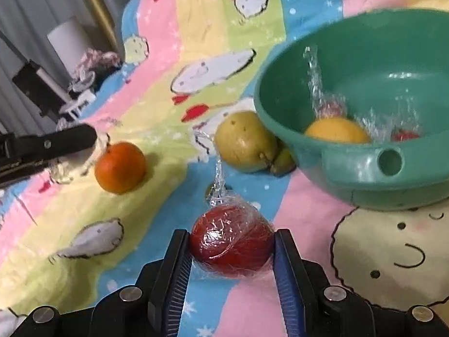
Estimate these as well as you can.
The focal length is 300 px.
(1) Where along the depth axis is the yellow fruit at (331,129), counting from the camera in cm? Leave out the unit.
Solution: 19.7
(2) I'm wondering whether the red fruit at (232,239) is less wide than 1 cm.
Solution: no
(3) Which is further into the scene, the red fruit at (232,239) or the green bowl?
Solution: green bowl
